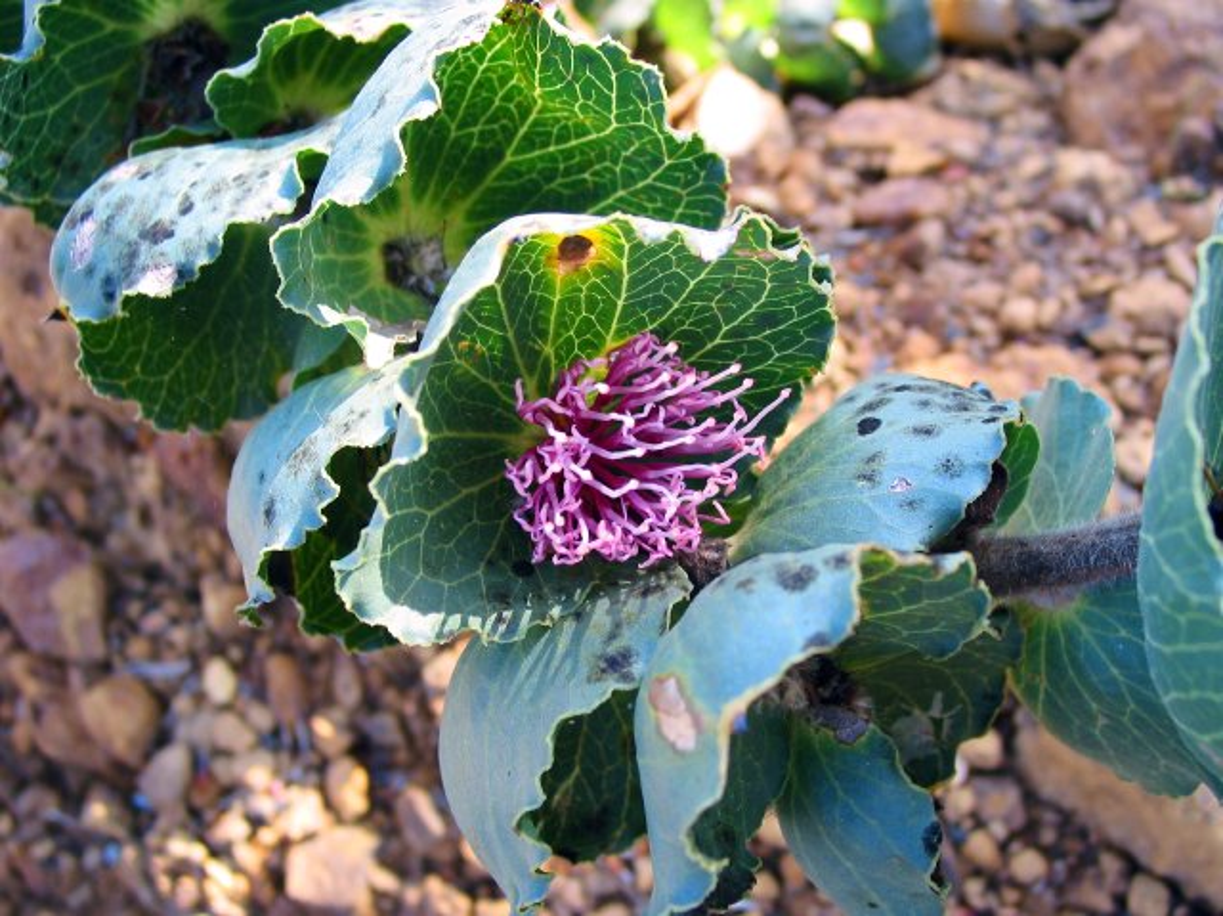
nearer to lens (the leaf at pixel (532, 341) / the brown spot on leaf at pixel (673, 714)) = The brown spot on leaf.
nearer to lens (the pebble at pixel (121, 718) / the small rock at pixel (904, 129)) = The pebble.
nearer to lens (the point at (860, 199) / the point at (1048, 513)) = The point at (1048, 513).
distance camera to the pink flower cluster at pixel (631, 456) = 0.274 m.
camera range to the blue-green leaf at pixel (879, 469) = 0.267 m.
lens-to-point at (339, 228) distance = 0.283 m.
the point at (421, 532) distance from viewpoint = 0.264 m.
